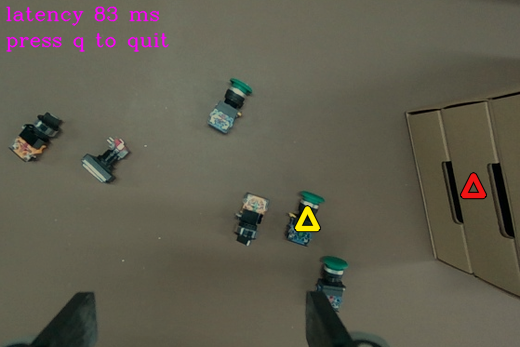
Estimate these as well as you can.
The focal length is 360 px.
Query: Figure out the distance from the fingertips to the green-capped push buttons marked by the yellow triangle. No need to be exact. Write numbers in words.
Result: forty-one centimetres
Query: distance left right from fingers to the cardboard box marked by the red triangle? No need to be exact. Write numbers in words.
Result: thirty-two centimetres to the right
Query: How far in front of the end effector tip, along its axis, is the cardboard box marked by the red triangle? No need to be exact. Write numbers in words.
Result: twenty-eight centimetres
